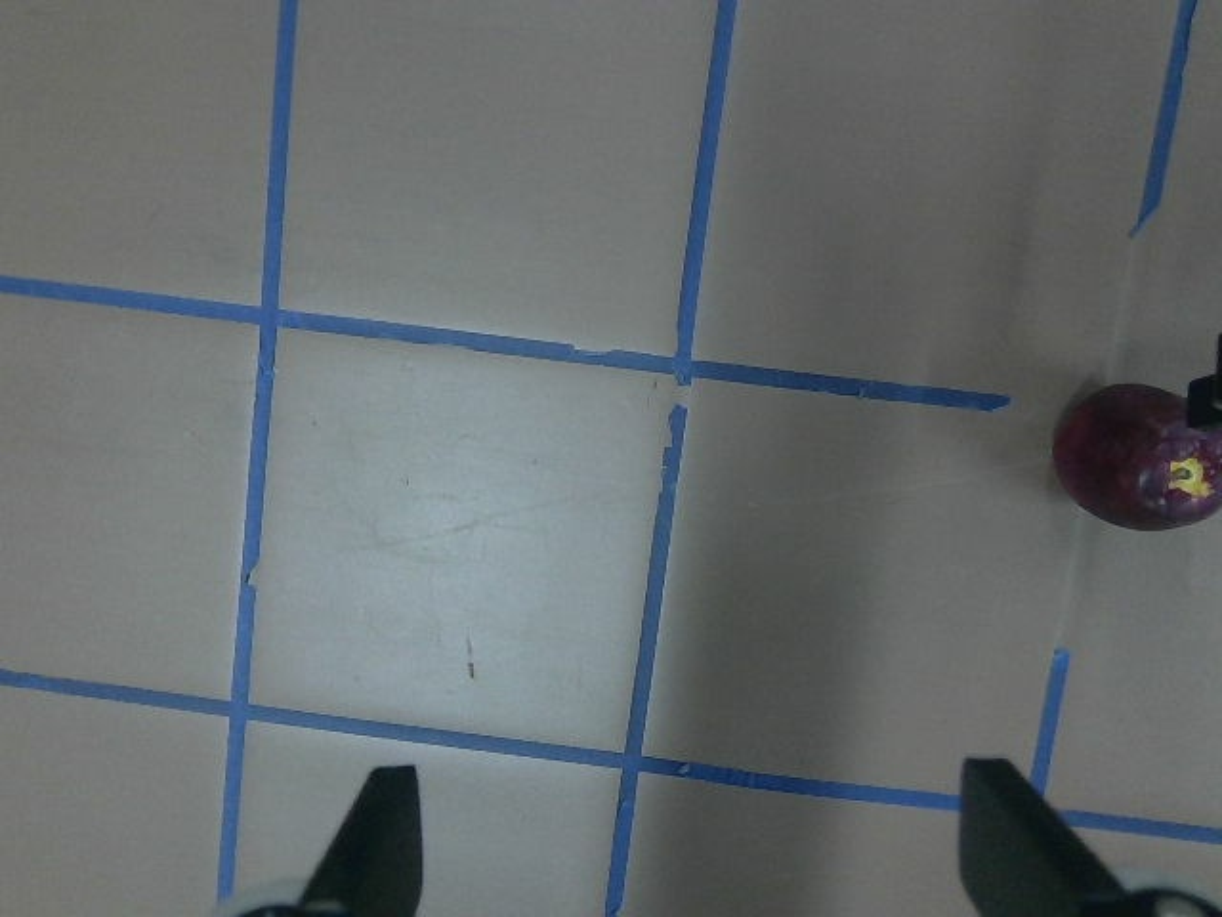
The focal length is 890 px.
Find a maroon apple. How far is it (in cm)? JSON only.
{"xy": [1131, 459], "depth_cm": 43.3}
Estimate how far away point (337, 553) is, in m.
0.522
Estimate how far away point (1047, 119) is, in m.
0.478
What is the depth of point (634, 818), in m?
0.536
